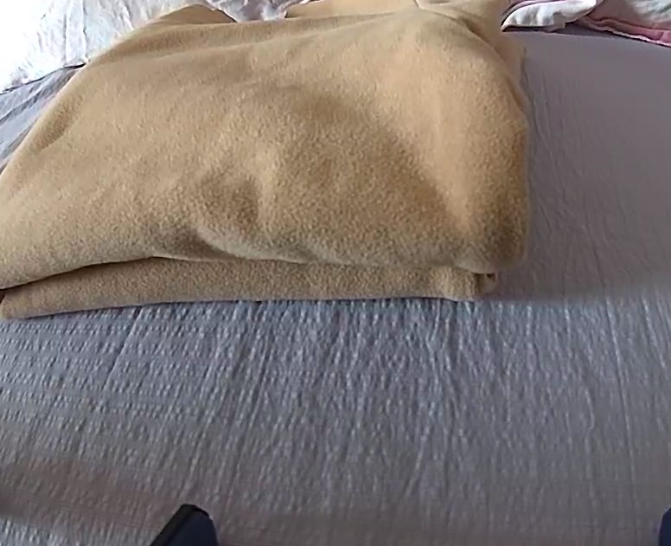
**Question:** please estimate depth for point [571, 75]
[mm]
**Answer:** 250 millimetres

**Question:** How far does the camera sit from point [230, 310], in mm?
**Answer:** 150 millimetres

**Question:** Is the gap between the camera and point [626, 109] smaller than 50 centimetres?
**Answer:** yes

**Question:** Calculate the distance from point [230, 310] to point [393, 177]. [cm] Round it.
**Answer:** 6 centimetres

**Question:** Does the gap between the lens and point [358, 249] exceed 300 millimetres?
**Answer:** no

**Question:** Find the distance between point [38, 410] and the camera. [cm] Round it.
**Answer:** 14 centimetres

